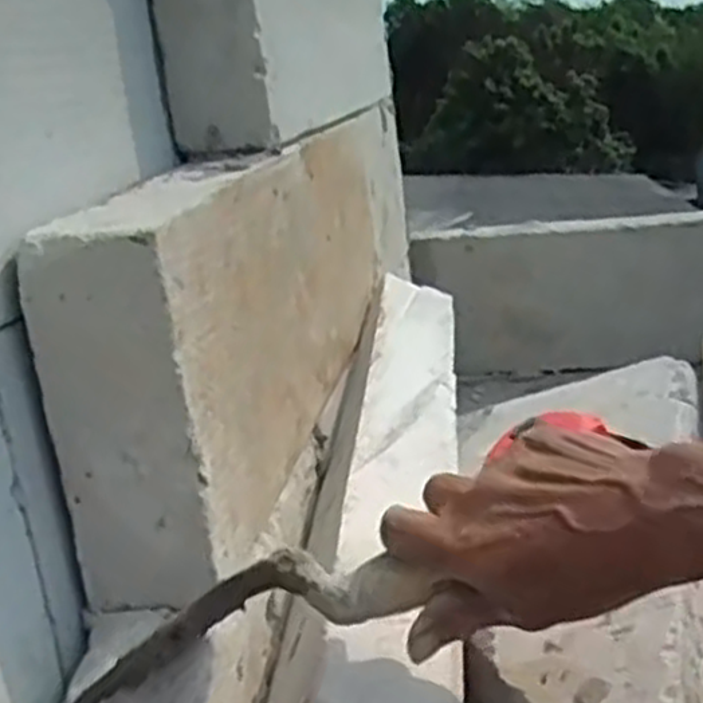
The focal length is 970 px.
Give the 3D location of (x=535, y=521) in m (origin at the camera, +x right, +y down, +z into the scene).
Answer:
(0.079, 0.073, 0.416)

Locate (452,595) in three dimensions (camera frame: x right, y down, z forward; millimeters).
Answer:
(46, 110, 440)

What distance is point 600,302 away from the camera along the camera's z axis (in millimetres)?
1307

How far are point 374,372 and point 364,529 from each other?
20.1 centimetres

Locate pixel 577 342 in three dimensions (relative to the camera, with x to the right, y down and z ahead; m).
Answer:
(0.312, -0.012, 1.328)

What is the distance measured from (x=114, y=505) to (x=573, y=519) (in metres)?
0.23

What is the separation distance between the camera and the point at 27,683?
473mm

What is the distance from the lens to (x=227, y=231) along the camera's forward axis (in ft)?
1.83

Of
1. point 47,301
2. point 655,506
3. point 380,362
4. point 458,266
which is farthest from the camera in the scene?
point 458,266

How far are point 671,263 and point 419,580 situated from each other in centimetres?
95.2

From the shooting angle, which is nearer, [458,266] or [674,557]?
[674,557]

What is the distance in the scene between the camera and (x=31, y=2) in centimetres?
52.6

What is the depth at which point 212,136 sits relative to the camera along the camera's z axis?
0.70 meters

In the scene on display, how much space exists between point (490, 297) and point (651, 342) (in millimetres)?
228

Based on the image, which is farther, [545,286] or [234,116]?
[545,286]

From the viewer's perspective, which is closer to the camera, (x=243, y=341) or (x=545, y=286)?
(x=243, y=341)

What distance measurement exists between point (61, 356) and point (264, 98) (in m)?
0.29

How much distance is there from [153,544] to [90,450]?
0.193 ft

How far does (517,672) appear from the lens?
1.677 ft

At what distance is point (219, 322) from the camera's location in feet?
1.75

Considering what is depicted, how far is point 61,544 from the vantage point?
1.647 ft

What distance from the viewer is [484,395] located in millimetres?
1369

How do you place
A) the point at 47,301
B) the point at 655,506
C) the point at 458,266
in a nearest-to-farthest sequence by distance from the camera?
the point at 655,506, the point at 47,301, the point at 458,266
